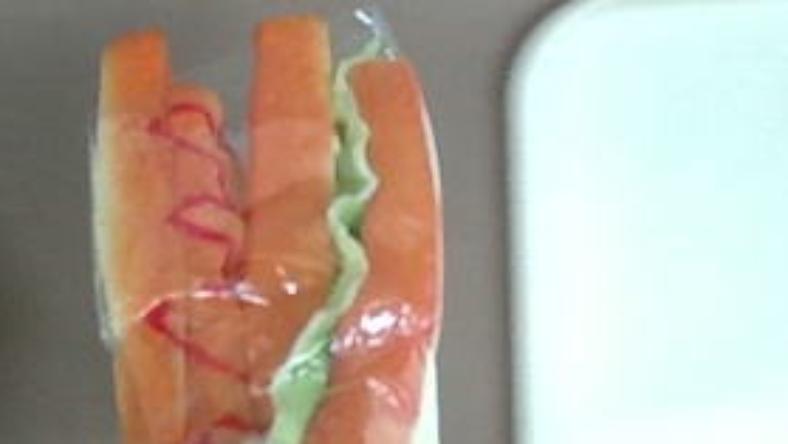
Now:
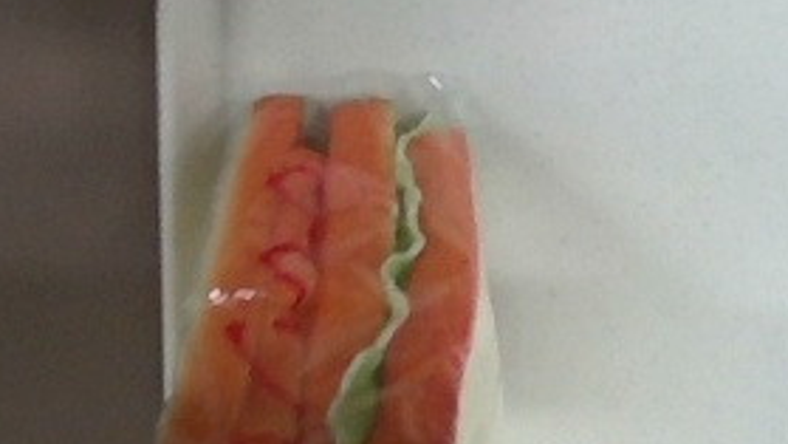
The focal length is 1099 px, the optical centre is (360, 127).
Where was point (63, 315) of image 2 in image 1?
hidden
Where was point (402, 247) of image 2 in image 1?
moved
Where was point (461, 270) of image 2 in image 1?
moved
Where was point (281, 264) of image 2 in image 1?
moved
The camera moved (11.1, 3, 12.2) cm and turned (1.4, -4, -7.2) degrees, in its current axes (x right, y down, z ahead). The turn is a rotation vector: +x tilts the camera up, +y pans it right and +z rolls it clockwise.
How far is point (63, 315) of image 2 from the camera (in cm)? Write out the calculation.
Same point in image 1: hidden, so can't triangulate
Estimated depth ≈ 24.9 cm
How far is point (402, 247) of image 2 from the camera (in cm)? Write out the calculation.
Same point in image 1: it moved, so can't triangulate
Estimated depth ≈ 19.2 cm
